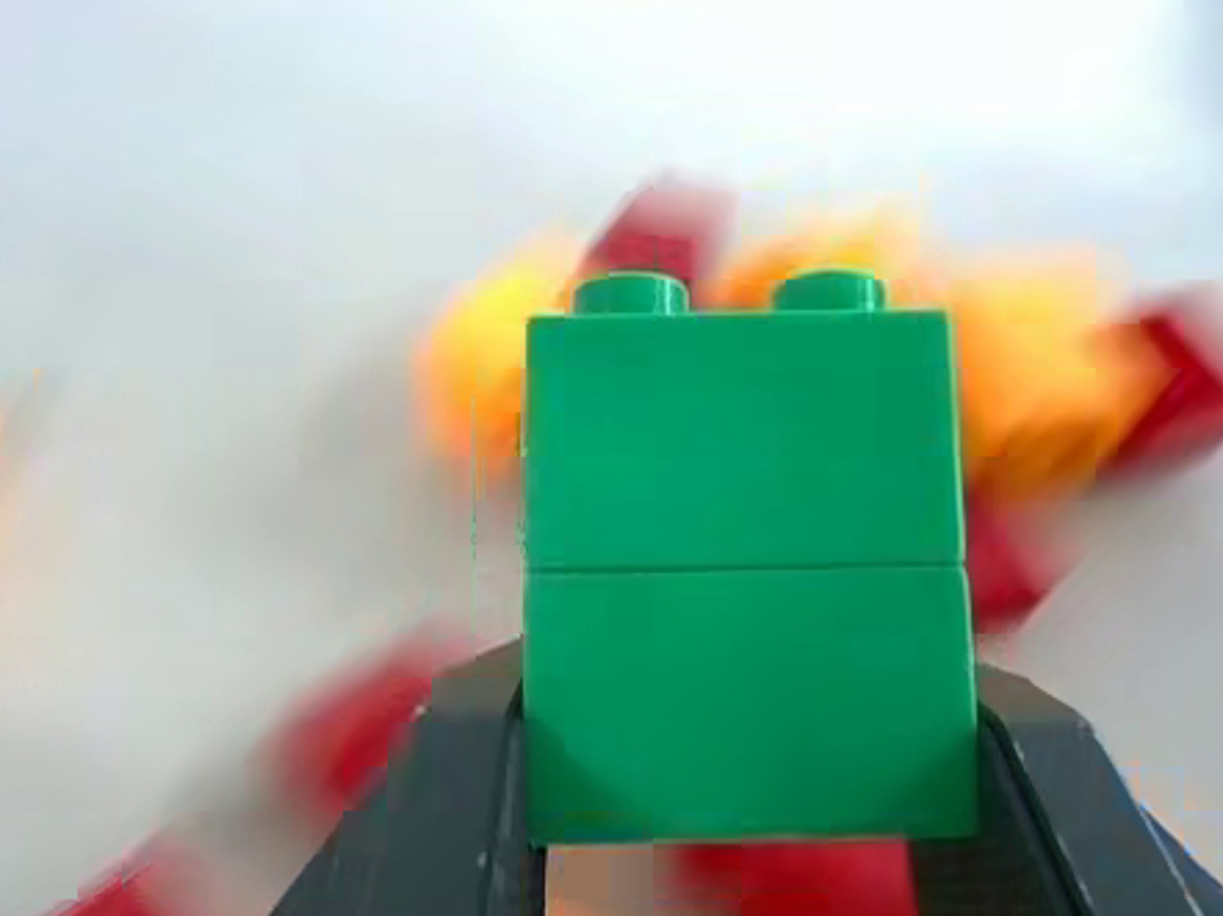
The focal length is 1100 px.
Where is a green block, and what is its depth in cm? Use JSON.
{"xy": [751, 576], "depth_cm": 8.1}
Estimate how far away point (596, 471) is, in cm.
8.3
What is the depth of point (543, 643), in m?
0.080
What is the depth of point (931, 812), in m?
0.077
